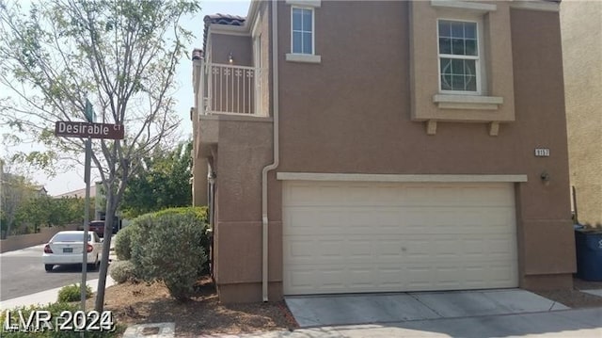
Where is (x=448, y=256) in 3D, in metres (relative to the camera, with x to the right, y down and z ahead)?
(2.87, 1.70, 9.38)

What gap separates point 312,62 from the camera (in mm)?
8898

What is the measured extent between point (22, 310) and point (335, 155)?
5436 mm

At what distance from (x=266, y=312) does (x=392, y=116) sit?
425cm

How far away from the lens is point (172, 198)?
27359 millimetres

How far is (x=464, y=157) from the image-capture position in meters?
9.43

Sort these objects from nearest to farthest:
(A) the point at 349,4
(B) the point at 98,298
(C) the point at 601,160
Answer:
(B) the point at 98,298 < (A) the point at 349,4 < (C) the point at 601,160

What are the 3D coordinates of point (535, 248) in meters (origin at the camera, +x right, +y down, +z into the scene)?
(4.63, 1.56, 9.50)

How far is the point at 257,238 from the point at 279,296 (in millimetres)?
1086

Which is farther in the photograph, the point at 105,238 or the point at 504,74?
the point at 504,74

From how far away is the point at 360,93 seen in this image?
29.7ft

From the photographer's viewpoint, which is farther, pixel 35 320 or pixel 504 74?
pixel 504 74

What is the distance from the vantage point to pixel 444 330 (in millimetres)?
7062

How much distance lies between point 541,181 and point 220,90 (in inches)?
261

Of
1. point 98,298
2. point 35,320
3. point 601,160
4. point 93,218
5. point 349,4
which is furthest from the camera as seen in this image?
point 93,218

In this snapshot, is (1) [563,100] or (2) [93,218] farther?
(2) [93,218]

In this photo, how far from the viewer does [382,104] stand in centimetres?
911

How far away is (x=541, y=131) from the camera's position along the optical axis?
975cm

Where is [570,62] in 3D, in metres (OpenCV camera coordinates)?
(7.89, -3.11, 14.09)

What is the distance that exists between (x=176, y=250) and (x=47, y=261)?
10.9 m

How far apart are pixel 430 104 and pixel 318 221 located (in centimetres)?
306

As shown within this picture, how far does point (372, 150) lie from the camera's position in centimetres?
902

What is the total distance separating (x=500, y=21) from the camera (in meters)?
9.59
